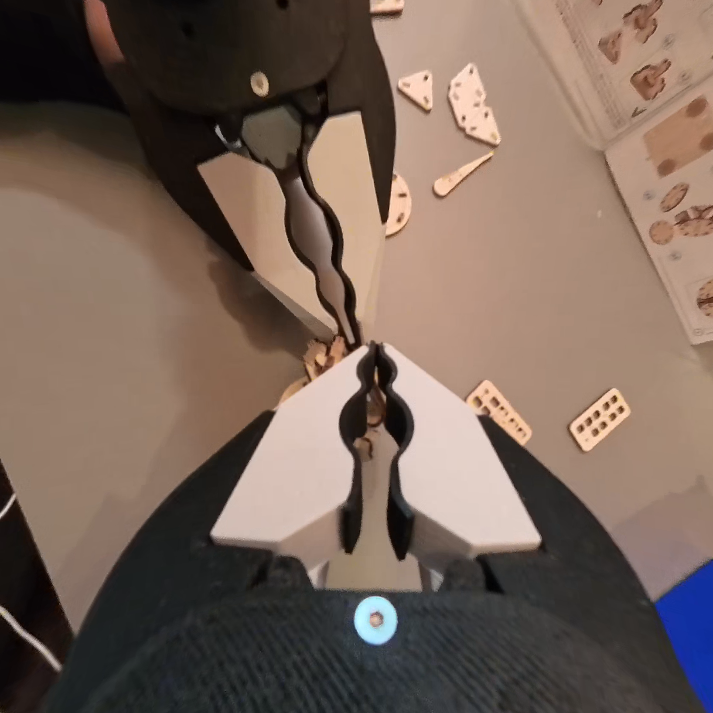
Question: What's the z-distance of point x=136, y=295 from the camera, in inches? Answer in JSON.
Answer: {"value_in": 8.5}

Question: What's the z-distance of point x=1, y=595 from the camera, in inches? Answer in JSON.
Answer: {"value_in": 7.6}

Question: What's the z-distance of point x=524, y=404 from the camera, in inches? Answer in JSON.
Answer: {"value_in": 9.8}

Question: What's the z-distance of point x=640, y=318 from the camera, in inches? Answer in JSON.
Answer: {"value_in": 10.9}

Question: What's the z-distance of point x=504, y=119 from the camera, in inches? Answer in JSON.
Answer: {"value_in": 11.0}

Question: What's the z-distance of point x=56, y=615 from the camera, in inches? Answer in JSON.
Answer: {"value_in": 8.2}

